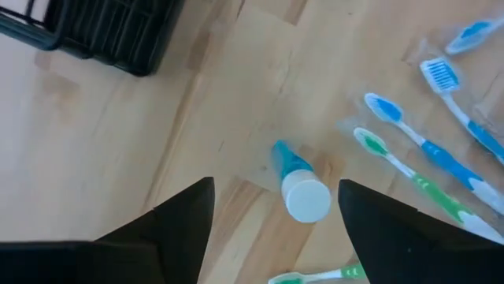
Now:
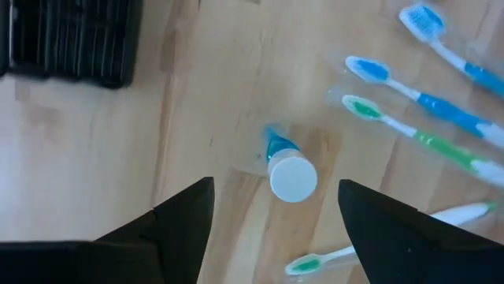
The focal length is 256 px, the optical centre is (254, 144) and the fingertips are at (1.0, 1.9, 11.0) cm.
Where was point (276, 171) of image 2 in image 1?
[294, 190]
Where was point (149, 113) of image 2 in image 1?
[166, 106]
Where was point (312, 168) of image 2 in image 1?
[328, 193]
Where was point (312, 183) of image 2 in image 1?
[325, 208]
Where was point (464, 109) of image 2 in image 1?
[461, 162]
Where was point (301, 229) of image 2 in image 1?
[288, 245]
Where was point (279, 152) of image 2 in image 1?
[296, 171]
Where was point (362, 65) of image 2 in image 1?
[379, 104]
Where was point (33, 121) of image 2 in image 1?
[47, 90]
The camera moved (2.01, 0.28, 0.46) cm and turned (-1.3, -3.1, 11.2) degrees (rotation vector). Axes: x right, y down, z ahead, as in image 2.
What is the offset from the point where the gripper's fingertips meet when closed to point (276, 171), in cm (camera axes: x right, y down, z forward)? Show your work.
Same point in image 1: (294, 190)
Lens distortion: small
With the camera's turn undone = (294, 190) rotated by (1.3, 3.1, -11.2) degrees = (316, 174)
Shift in x = 316 - 276 = 40 px
Pixels from centre = 316 - 254 = 62 px
Depth = (focal length * move right - pixels from centre * move ahead) / shift = (256 * 2.01 - 62 * 0.46) / 40 = (514.56 - 28.52) / 40 = 486.04 / 40 = 12.2 cm
Right of the camera = (x - centre x) * depth / focal length = (276 - 254) * 12.2 / 256 = 1.0 cm
Down from the camera = (y - centre y) * depth / focal length = (171 - 144) * 12.2 / 256 = 1.3 cm
Offset = (right, down, depth) - fingertips = (1.0, 1.3, 12.2) - (1.0, 1.9, 11.0) = (0.0, -0.6, 1.2) cm
Would closing now pinch that exact spot? maybe
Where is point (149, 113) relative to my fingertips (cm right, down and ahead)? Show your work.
Same point in image 1: (166, 106)
Lens distortion: small
With the camera's turn undone = (166, 106) rotated by (1.3, 3.1, -11.2) degrees = (175, 117)
Shift in x = 175 - 149 = 26 px
Pixels from centre = 175 - 254 = -79 px
Depth = (focal length * move right - pixels from centre * move ahead) / shift = (256 * 2.01 - (-79) * 0.46) / 26 = (514.56 - (-36.34)) / 26 = 550.9 / 26 = 21.2 cm
Right of the camera = (x - centre x) * depth / focal length = (149 - 254) * 21.2 / 256 = -8.7 cm
Down from the camera = (y - centre y) * depth / focal length = (113 - 144) * 21.2 / 256 = -2.6 cm
Offset = (right, down, depth) - fingertips = (-8.7, -2.6, 21.2) - (1.0, 1.9, 11.0) = (-9.7, -4.5, 10.2) cm
Would closing now pinch that exact spot? no
